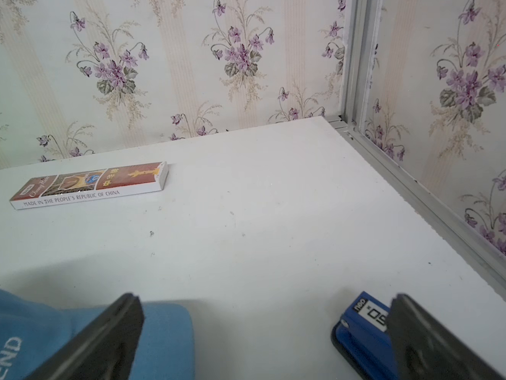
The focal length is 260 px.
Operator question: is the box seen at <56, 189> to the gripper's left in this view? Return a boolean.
true
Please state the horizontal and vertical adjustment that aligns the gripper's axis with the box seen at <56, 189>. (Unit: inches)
left: 10.8 in; down: 3.9 in
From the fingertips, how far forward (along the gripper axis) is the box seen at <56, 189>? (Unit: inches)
8.9 in
